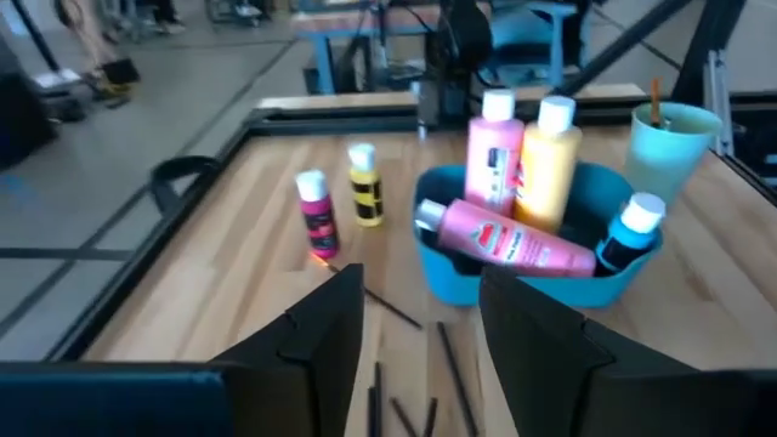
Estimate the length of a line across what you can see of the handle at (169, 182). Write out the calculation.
True size: about 8.7 cm
Edges: (152, 197), (199, 157)
Size in pixels = sqrt((199 - 152)^2 + (197 - 157)^2) = 62 px
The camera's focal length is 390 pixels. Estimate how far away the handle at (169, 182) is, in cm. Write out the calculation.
Distance = focal length * true size / size in pixels = 390 * 8.7 / 62 = 54.7 cm
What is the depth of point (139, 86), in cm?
360.2
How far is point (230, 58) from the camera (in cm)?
413.4
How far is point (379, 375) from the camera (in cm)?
32.4
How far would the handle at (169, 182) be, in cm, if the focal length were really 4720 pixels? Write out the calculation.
Distance = focal length * true size / size in pixels = 4720 * 8.7 / 62 = 662.3 cm
